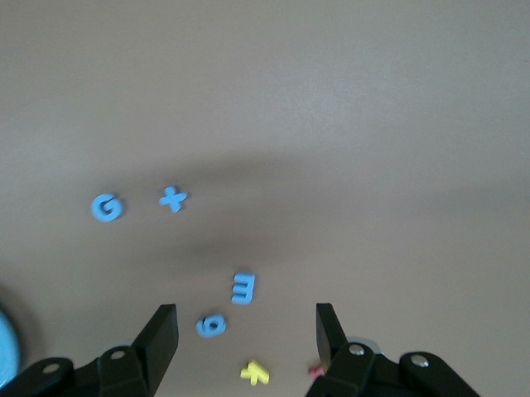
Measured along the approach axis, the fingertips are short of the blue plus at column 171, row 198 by 21.0 cm.
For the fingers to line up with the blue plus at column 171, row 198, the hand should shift 9.6 cm left.
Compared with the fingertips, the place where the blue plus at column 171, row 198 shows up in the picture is higher.
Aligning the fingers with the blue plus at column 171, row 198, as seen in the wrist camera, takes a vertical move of 3.7 cm up.
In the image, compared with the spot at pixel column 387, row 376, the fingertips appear higher.
